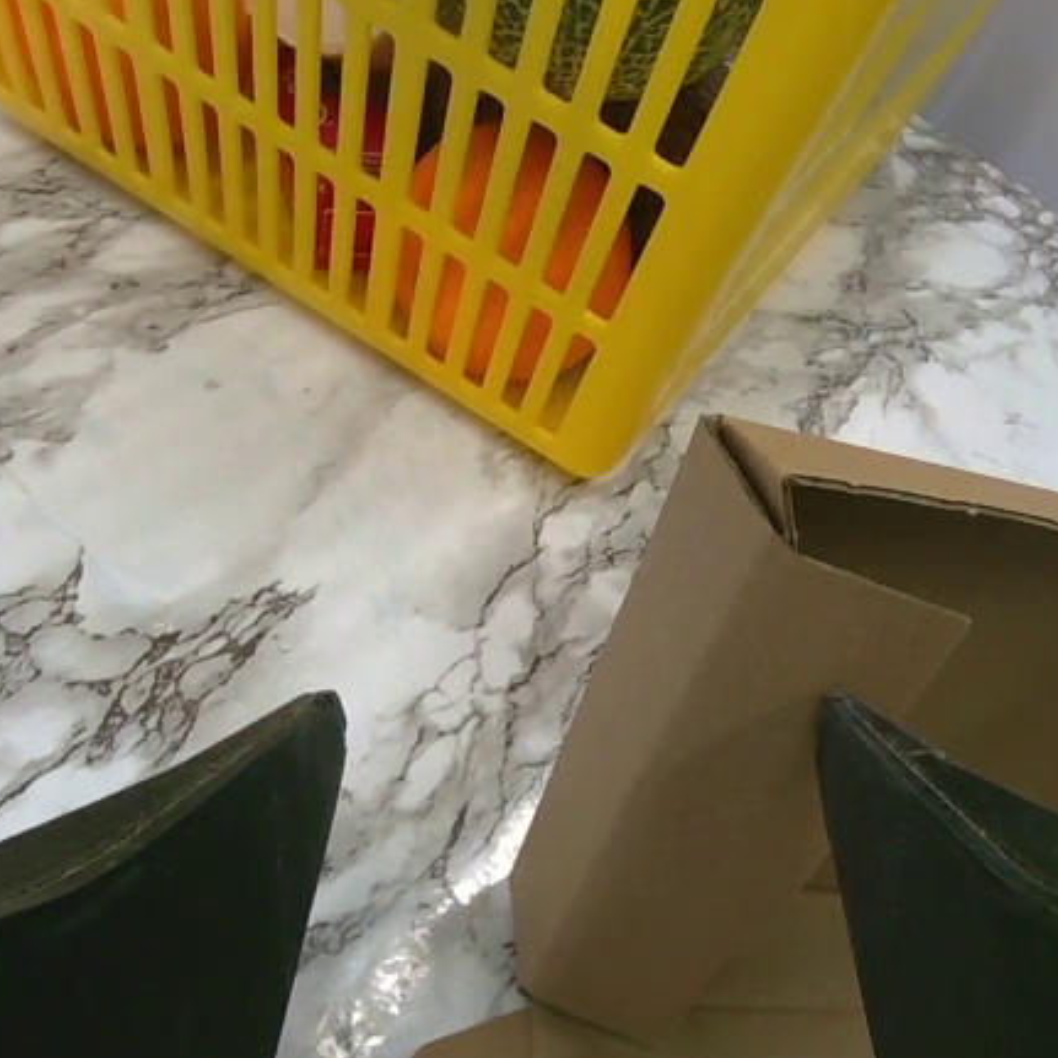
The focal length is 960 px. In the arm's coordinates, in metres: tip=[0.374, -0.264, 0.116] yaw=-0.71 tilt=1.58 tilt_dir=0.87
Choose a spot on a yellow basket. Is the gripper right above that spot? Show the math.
Yellow basket: at (713, 177)
Spot straight below the gripper: (464, 938)
Gap right in the image ≈ 0.019 m
Gap up in the image ≈ 0.126 m
Image right, in the arm's axes = (cos(yaw), sin(yaw)) = (cos(-0.71), sin(-0.71)) = (0.758, -0.652)
Image up, in the arm's axes = (-sin(yaw), cos(yaw)) = (0.652, 0.758)
Move = gap right × image right + gap up × image up = 0.019 × (0.758, -0.652) + 0.126 × (0.652, 0.758) = (0.097, 0.083) m
Goal = tip + move = (0.374, -0.264) + (0.097, 0.083) = (0.471, -0.181) m
Distance to move = √(0.097² + 0.083²) = 0.128 m
Lined up (within 0.02 m)? 0.128 ≥ 0.02, so no
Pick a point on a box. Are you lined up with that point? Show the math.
Box: at (1044, 632)
Spot straight below the gripper: (464, 938)
Gap right in the image ≈ 0.100 m
Gap up in the image ≈ 0.041 m
Image right, in the arm's axes = (cos(yaw), sin(yaw)) = (cos(-0.71), sin(-0.71)) = (0.758, -0.652)
Image up, in the arm's axes = (-sin(yaw), cos(yaw)) = (0.652, 0.758)
Move = gap right × image right + gap up × image up = 0.100 × (0.758, -0.652) + 0.041 × (0.652, 0.758) = (0.103, -0.034) m
Goal = tip + move = (0.374, -0.264) + (0.103, -0.034) = (0.477, -0.298) m
Distance to move = √(0.103² + (-0.034)²) = 0.108 m
Lined up (within 0.02 m)? 0.108 ≥ 0.02, so no
